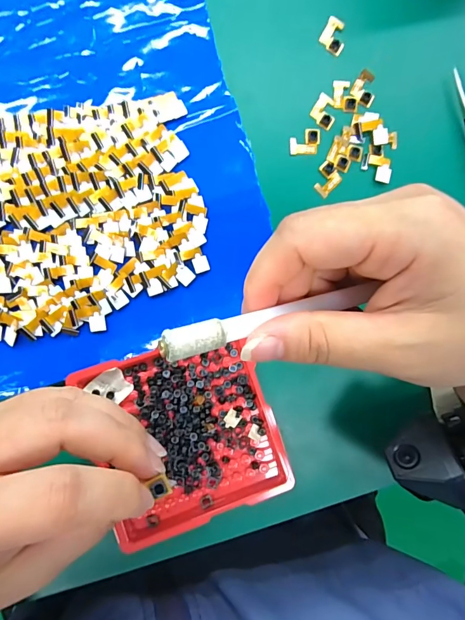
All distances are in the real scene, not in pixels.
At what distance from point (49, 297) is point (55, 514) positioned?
0.13m

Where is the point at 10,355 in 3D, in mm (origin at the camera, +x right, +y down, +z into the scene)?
(-120, 25, 204)

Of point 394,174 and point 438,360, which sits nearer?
point 438,360

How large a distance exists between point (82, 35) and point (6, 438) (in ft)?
0.73

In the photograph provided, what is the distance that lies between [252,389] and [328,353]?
0.10 m

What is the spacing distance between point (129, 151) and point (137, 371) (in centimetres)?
12.3

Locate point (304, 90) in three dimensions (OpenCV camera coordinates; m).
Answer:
(0.042, -0.129, 0.234)

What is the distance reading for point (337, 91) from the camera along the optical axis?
0.774 ft

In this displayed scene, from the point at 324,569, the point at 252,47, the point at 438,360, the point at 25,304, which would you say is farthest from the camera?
the point at 324,569

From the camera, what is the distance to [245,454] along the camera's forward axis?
21.8 centimetres

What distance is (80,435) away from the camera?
0.416 feet

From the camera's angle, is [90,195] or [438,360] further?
[90,195]

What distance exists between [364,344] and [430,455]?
0.292ft

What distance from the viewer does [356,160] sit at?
236 mm

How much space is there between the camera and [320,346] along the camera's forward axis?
5.11 inches

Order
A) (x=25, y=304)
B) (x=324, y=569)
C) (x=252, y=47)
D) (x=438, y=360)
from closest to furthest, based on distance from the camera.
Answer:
(x=438, y=360), (x=25, y=304), (x=252, y=47), (x=324, y=569)

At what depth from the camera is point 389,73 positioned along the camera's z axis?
0.24 metres

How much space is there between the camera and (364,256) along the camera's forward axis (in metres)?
0.12

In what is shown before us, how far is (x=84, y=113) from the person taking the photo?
216 millimetres

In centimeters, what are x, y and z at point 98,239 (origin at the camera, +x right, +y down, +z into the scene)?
(-7.4, -3.9, 21.4)

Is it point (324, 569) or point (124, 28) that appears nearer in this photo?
point (124, 28)

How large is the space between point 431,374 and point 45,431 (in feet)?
0.41

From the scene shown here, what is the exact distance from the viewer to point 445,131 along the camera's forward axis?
0.798 ft
